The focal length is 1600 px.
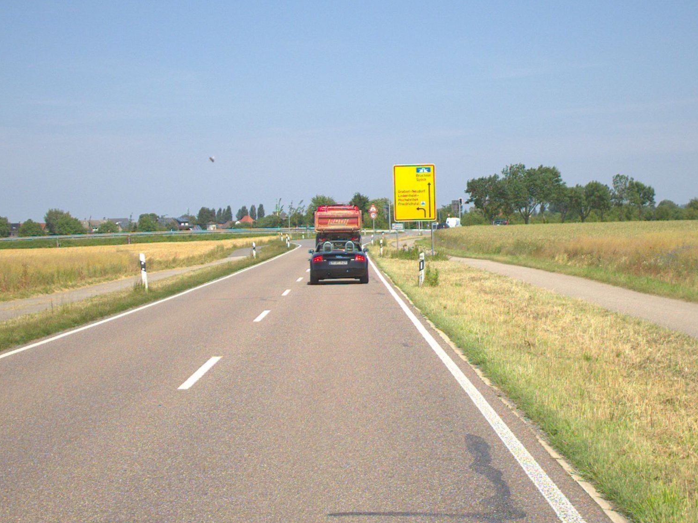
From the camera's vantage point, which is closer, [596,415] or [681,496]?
[681,496]

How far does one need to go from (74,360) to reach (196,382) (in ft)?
12.5

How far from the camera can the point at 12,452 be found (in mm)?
11267

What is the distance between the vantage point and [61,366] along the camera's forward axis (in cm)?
1882

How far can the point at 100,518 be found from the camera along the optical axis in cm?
858

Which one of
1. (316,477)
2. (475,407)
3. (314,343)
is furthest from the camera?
(314,343)

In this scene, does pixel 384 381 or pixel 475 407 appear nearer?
pixel 475 407

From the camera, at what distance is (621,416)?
13100 mm

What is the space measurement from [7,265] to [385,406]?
140ft

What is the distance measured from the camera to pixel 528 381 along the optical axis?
51.4ft

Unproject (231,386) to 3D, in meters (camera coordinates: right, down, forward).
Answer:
(-1.15, 1.22, 15.67)

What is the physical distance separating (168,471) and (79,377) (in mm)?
7252

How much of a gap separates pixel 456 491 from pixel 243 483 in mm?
1280

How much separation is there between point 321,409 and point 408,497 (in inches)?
178

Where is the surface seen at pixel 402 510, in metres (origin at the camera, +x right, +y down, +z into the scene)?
(0.30, 1.36, 8.79)

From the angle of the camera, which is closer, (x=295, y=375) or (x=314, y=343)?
(x=295, y=375)

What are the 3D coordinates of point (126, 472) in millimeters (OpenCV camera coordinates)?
(-1417, 1331, 10178)

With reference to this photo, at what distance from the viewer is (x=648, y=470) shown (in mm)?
9660

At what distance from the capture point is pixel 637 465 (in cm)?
991

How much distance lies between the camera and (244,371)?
686 inches

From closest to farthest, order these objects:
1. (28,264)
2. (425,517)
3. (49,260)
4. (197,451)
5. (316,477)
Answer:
(425,517)
(316,477)
(197,451)
(28,264)
(49,260)

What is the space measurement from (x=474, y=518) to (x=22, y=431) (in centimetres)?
495

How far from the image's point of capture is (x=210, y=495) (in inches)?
367
